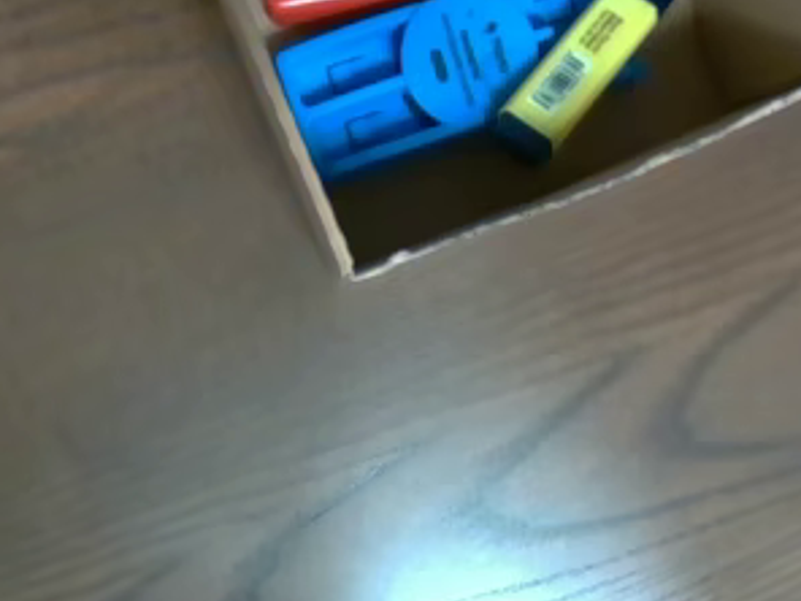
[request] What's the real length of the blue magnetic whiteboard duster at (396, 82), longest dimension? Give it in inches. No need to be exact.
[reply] 5 inches
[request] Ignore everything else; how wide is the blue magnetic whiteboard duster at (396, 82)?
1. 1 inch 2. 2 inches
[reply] 2
